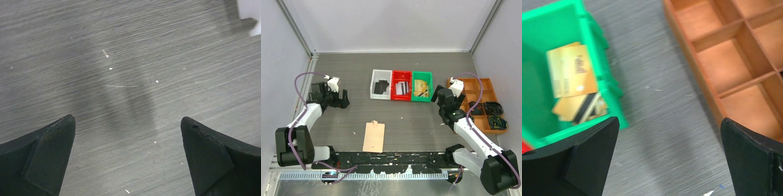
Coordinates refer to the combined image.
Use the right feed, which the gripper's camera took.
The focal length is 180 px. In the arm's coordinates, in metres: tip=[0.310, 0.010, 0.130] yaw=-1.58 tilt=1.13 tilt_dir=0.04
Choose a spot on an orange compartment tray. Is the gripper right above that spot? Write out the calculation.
Orange compartment tray: at (729, 52)
Where the gripper would land: (676, 132)
Gap right in the image ≈ 0.086 m
Gap up in the image ≈ 0.123 m
Image right, in the arm's axes = (cos(yaw), sin(yaw)) = (cos(-1.58), sin(-1.58)) = (-0.009, -1.000)
Image up, in the arm's axes = (-sin(yaw), cos(yaw)) = (1.000, -0.009)
Move = gap right * image right + gap up * image up = 0.086 * (-0.009, -1.000) + 0.123 * (1.000, -0.009) = (0.122, -0.087) m
Target = tip + move = (0.310, 0.010) + (0.122, -0.087) = (0.432, -0.077) m
Distance to move = sqrt(0.122^2 + (-0.087)^2) = 0.150 m
Lined up (within 0.02 m)? 0.150 >= 0.02, so no
